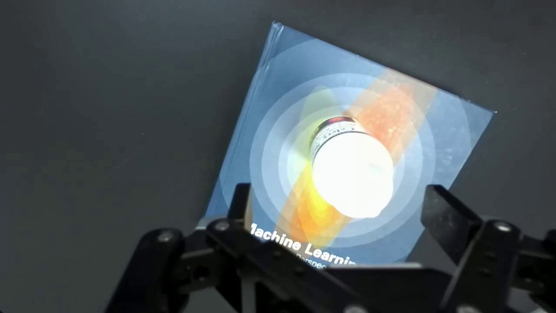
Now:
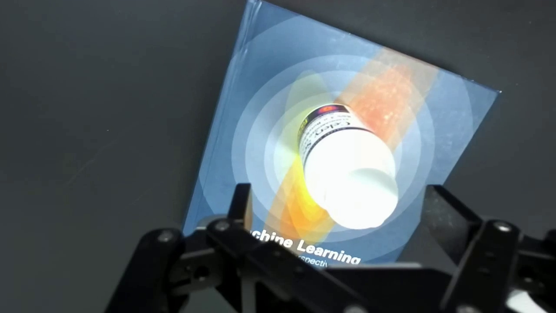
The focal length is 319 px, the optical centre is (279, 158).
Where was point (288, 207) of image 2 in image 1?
[298, 210]
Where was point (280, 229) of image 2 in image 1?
[290, 231]
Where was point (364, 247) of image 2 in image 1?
[369, 255]
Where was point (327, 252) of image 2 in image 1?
[333, 257]
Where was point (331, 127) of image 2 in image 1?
[337, 131]
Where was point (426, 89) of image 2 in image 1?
[427, 107]
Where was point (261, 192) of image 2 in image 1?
[274, 194]
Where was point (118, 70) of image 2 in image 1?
[157, 81]
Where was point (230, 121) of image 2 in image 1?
[250, 128]
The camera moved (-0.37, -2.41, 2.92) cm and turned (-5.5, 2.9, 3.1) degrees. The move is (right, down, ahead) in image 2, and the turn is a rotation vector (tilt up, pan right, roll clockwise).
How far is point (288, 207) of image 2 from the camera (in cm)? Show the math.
Match in image 1: (298, 210)
Lens distortion: small
With the camera's turn undone = (298, 210) rotated by (5.5, -2.9, -3.1) degrees = (284, 178)
Parallax in y = 178 - 207 = -29 px
Pixels from centre = 178 - 158 = 20 px
Depth = (focal length · move down - pixels from centre · move ahead) / parallax = (319 · (-2.41) - 20 · 2.92) / (-29) = (-768.79 - 58.4) / (-29) = -827.19 / (-29) = 28.5 cm
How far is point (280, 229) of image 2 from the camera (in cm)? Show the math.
Match in image 1: (290, 231)
Lens distortion: small
With the camera's turn undone = (290, 231) rotated by (5.5, -2.9, -3.1) degrees = (277, 199)
Parallax in y = 199 - 229 = -30 px
Pixels from centre = 199 - 158 = 41 px
Depth = (focal length · move down - pixels from centre · move ahead) / parallax = (319 · (-2.41) - 41 · 2.92) / (-30) = (-768.79 - 119.72) / (-30) = -888.51 / (-30) = 29.6 cm
